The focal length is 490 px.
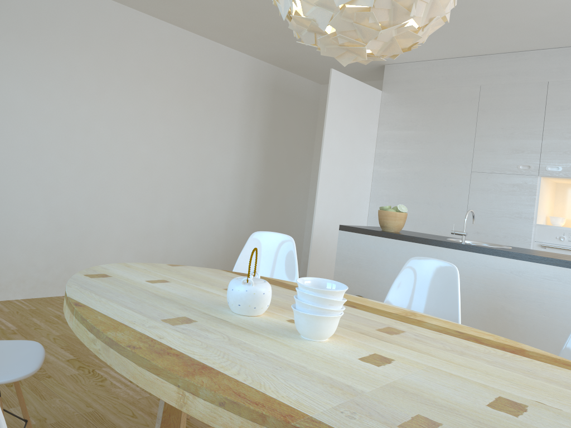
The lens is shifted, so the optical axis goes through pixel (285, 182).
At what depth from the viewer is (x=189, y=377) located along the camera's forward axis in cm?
102

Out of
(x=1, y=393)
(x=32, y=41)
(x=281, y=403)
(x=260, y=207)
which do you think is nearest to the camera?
(x=281, y=403)

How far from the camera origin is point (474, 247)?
2.94 meters

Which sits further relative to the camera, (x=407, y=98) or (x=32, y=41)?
(x=407, y=98)

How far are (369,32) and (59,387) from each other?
91.7 inches

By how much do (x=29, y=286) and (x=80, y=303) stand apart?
10.2ft

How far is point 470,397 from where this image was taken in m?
1.10

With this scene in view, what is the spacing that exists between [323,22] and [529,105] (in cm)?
370

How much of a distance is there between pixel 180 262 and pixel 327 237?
1.62 metres

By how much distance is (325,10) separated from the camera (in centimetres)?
146

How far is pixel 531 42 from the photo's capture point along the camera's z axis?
4.35 meters

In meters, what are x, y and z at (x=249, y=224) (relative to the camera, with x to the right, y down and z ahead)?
(-0.44, 0.51, 6.04)

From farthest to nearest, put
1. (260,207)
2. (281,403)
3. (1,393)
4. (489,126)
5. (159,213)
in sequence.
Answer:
(260,207) > (159,213) > (489,126) > (1,393) > (281,403)

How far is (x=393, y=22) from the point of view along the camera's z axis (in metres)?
1.44

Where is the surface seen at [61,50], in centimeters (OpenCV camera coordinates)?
(-191, -113, 421)

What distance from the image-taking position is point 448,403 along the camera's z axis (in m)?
1.05

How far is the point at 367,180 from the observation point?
5453 mm

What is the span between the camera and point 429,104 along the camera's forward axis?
516 centimetres

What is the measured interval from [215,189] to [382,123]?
2.02m

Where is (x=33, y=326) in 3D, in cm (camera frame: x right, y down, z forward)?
(-176, 101, 345)

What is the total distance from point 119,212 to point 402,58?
3.30 metres

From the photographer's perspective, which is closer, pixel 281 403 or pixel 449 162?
pixel 281 403

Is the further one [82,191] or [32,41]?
[82,191]
